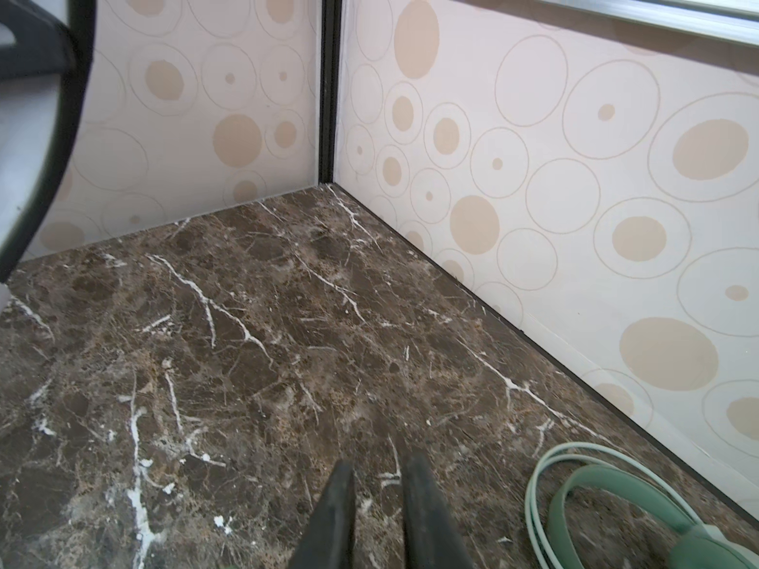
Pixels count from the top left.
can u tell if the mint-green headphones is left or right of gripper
Right
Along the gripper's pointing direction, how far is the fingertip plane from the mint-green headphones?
107 millimetres
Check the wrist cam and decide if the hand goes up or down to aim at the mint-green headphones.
Down
